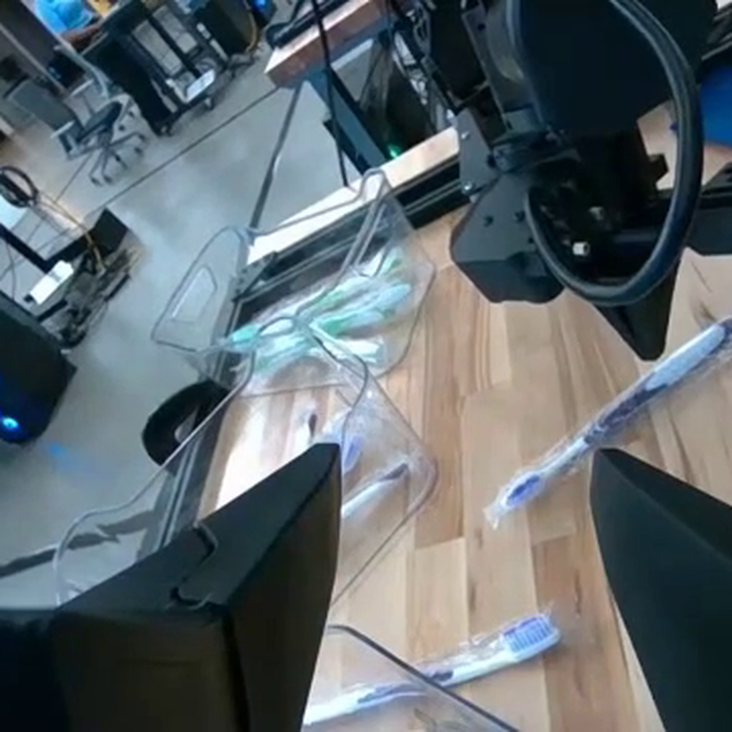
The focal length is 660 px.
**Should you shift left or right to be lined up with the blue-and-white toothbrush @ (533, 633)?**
That's right.

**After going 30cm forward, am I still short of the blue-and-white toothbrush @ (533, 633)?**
no

